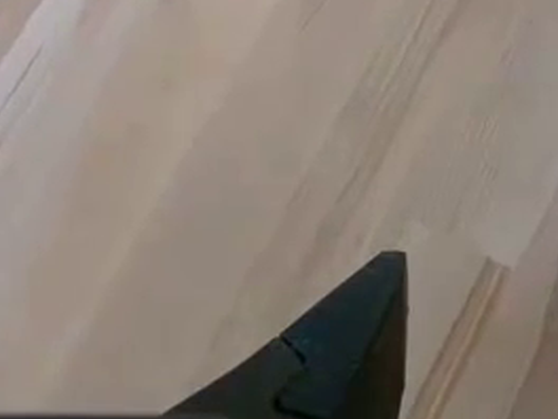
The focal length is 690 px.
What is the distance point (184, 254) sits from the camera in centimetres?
27.8

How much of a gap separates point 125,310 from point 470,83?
158mm

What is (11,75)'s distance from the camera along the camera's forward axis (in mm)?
304

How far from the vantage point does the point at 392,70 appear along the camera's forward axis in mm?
267

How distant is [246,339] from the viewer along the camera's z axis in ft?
0.879

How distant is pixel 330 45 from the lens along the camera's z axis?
27.5 cm

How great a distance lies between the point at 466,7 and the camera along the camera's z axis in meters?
0.263

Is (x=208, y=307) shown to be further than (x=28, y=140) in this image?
No

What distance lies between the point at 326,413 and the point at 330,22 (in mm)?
235

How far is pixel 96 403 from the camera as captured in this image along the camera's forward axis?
27.8 centimetres

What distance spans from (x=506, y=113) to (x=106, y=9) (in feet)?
0.554

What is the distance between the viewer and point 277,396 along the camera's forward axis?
65 millimetres

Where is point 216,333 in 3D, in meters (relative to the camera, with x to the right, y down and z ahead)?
(-0.021, 0.046, 0.271)

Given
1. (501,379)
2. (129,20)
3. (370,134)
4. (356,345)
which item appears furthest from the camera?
(129,20)

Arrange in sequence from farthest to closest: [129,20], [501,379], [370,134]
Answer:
[129,20] > [370,134] > [501,379]

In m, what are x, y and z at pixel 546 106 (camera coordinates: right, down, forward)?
(0.103, -0.040, 0.251)

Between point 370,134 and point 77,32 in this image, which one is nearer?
point 370,134

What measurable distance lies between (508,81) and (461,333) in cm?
9.9

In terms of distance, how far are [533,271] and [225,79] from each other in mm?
143

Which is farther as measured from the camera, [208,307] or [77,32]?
[77,32]

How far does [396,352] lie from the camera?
0.089 metres

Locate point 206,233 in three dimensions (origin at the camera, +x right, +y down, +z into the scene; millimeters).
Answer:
(-26, 9, 277)

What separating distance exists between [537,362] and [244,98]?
15.2cm
